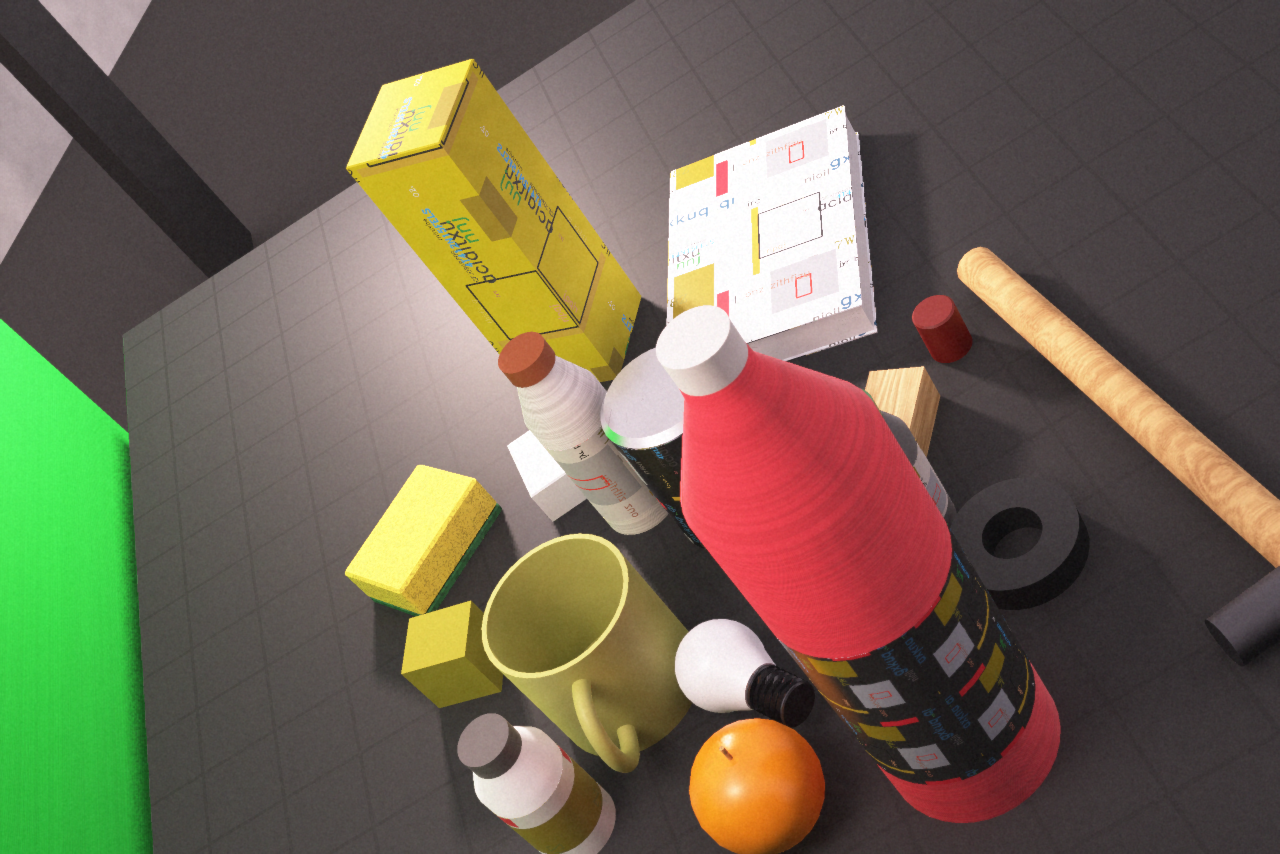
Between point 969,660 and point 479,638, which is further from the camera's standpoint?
point 479,638

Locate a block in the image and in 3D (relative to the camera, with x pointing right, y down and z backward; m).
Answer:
(450,656), at (-0.110, 0.133, -0.946)

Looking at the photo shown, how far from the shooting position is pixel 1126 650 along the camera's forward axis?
2.589 ft

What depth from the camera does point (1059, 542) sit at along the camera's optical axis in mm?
822

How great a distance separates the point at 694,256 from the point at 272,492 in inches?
14.27

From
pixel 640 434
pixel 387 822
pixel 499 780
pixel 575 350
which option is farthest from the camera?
pixel 575 350

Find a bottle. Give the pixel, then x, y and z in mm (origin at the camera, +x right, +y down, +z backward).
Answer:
(536, 787), at (-52, 181, -819)

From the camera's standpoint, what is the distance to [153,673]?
1.134 metres

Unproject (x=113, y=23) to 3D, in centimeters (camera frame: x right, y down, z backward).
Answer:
(-126.7, -97.1, -392.9)

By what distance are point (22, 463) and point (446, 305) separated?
0.377m

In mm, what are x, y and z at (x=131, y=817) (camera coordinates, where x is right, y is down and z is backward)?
(-363, 279, -1166)

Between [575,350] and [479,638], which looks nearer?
[479,638]

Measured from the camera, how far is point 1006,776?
0.749 m

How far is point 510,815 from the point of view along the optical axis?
82.7cm

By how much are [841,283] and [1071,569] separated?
0.261m

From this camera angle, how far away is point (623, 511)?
3.208 feet

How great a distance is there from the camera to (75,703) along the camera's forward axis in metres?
1.183

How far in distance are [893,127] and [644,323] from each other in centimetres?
21.7

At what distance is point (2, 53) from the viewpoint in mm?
2475
